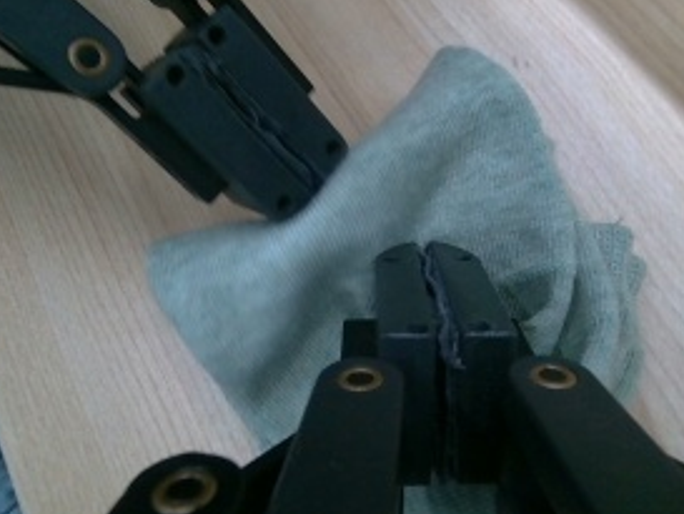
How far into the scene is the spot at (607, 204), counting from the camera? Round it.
12 cm
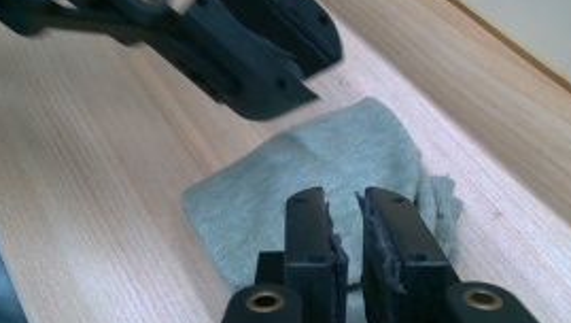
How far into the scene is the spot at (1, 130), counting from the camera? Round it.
22 cm
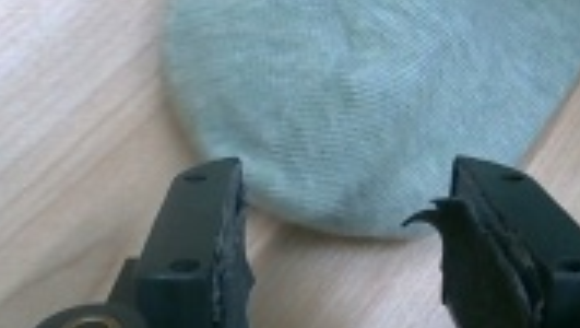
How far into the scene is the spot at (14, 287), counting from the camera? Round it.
11 cm
